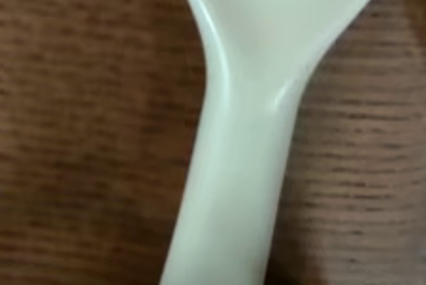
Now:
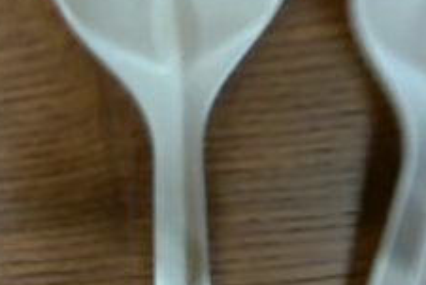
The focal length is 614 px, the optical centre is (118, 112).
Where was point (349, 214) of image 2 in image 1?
out of view
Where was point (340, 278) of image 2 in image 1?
out of view
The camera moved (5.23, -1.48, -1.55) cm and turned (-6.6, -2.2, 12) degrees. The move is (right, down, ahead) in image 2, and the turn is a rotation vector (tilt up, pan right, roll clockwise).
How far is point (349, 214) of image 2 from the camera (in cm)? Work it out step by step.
Same point in image 1: out of view, so can't triangulate
Depth ~ 11.0 cm
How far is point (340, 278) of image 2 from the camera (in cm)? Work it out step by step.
Same point in image 1: out of view, so can't triangulate
Depth ~ 11.4 cm
